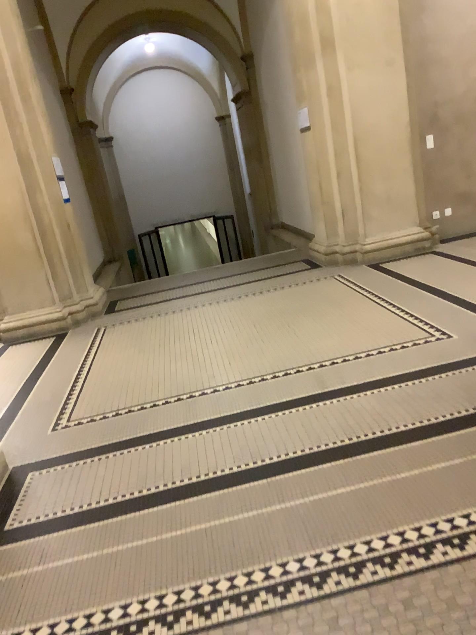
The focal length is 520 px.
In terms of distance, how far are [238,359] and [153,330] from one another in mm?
1391

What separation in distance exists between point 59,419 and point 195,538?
1733 mm

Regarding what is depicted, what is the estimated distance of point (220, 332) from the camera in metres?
4.54

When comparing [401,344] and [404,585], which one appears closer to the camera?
[404,585]

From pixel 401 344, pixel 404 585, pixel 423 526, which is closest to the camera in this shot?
pixel 404 585

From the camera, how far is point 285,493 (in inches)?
88.1

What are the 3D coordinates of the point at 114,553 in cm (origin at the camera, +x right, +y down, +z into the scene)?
(-49, 96, 208)

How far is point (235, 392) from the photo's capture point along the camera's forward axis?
132 inches

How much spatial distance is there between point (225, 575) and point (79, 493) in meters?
1.01

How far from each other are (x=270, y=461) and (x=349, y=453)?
1.22 ft

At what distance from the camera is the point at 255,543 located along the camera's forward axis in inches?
77.8

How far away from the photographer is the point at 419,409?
2.70 metres

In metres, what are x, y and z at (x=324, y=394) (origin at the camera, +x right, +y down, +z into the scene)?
(0.52, 0.49, 3.07)

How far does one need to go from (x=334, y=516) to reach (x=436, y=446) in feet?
2.06

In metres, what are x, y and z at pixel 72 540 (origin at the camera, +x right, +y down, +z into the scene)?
(-0.69, 0.96, 2.20)

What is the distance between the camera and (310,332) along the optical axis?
4117mm

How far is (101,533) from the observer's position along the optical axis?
221 cm

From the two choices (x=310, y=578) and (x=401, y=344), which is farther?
(x=401, y=344)

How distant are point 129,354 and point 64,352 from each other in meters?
0.81

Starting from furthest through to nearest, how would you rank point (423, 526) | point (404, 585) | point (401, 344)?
point (401, 344) → point (423, 526) → point (404, 585)

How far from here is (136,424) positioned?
3.18m

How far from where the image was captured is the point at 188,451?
274cm
